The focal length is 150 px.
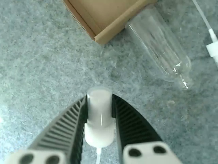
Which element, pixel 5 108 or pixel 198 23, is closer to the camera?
pixel 198 23

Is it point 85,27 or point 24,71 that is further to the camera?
point 24,71

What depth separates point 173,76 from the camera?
0.22 m

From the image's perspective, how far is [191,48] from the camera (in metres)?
0.21

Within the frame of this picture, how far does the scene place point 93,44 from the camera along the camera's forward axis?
0.773 ft

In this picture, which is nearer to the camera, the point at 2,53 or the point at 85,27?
the point at 85,27

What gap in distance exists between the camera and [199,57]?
21.2 centimetres

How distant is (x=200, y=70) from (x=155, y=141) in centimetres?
17.3

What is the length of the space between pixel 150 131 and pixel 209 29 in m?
0.19

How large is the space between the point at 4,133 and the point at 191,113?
0.32 m

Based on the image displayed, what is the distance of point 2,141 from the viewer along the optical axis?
0.921 feet

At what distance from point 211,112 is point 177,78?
67 mm

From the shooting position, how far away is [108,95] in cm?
12.2

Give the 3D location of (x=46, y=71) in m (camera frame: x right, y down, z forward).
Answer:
(-0.102, -0.018, 0.253)

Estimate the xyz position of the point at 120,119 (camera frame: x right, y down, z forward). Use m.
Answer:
(0.008, 0.025, 0.103)

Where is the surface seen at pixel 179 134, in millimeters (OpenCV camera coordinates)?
(104, 76, 227)

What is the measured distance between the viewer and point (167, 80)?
0.729 ft

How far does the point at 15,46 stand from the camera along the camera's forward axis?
0.26 meters

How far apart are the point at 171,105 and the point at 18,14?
0.28 m

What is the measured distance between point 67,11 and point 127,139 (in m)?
0.22

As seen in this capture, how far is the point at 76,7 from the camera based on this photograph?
235 millimetres
